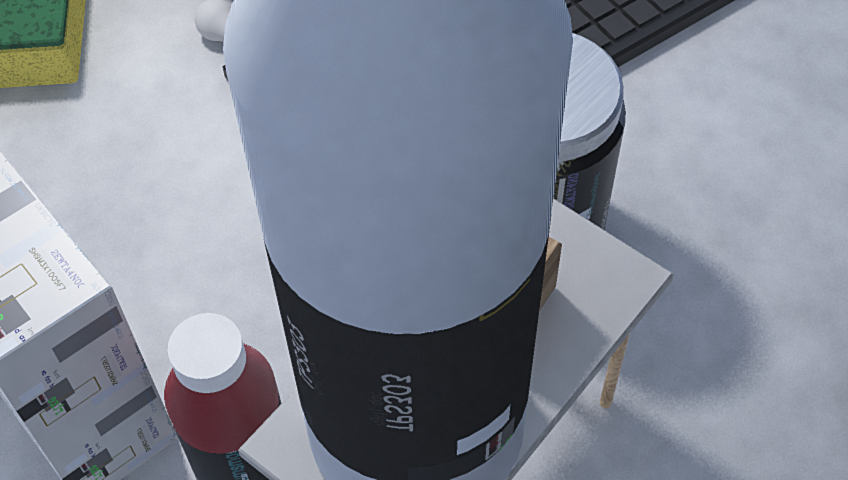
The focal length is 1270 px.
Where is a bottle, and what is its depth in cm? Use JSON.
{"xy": [217, 395], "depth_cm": 52.1}
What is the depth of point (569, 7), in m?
0.765
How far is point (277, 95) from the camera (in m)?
0.297
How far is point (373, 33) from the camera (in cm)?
27.9
